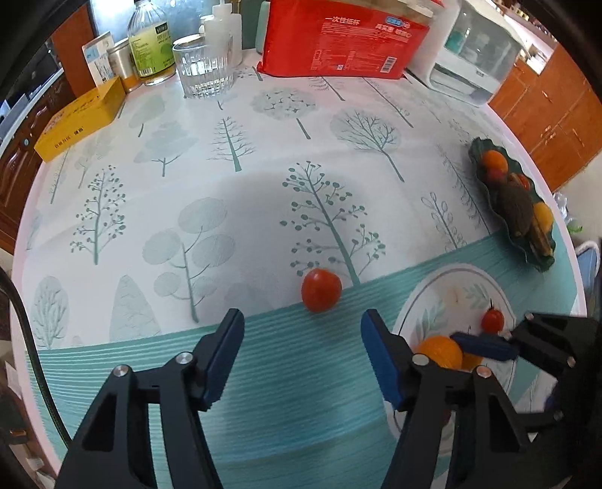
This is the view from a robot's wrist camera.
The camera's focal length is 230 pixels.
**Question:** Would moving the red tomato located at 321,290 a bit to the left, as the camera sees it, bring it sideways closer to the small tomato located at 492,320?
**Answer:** no

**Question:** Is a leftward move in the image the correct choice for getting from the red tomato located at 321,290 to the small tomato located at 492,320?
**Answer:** no

